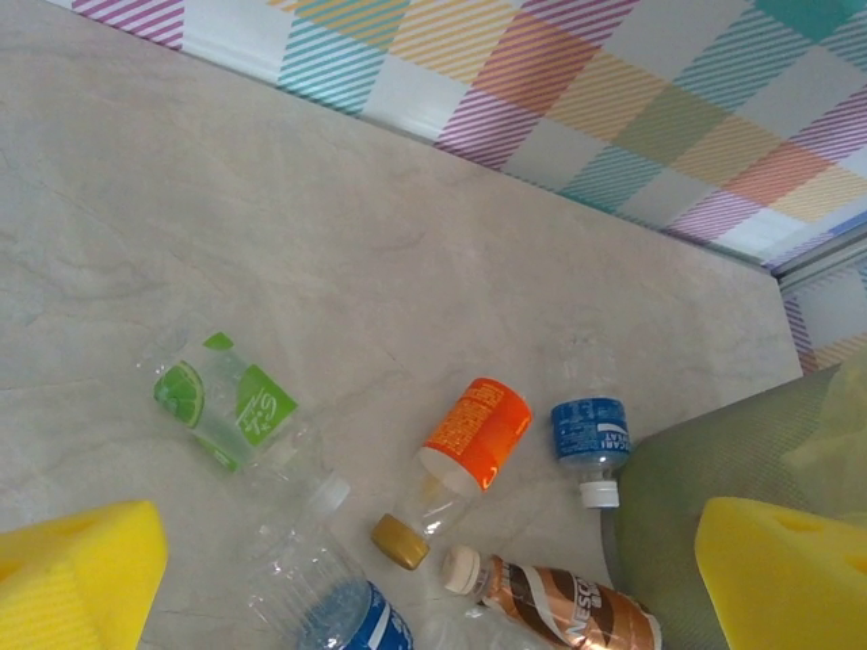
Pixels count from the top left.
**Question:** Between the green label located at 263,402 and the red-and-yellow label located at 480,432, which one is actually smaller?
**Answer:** the green label

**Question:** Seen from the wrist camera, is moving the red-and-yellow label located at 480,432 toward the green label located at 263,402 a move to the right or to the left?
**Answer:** left

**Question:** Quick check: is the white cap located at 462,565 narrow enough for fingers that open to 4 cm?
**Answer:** yes

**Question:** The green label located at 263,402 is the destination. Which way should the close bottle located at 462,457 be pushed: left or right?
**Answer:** left

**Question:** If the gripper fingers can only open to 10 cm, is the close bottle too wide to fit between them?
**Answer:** no

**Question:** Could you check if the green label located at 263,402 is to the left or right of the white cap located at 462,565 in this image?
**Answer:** left

